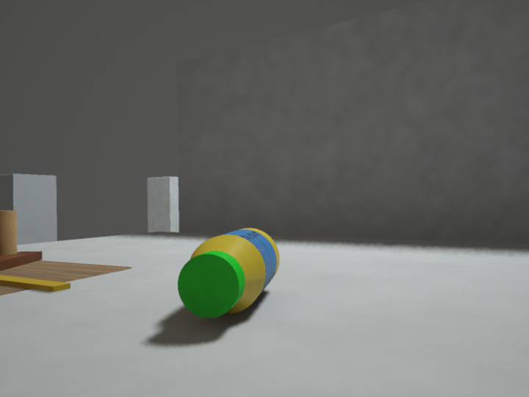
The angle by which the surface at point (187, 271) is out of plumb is 0 deg.
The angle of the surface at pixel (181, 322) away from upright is 90 deg.
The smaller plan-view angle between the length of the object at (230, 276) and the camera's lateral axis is 80 deg.
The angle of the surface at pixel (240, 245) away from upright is 51 deg.
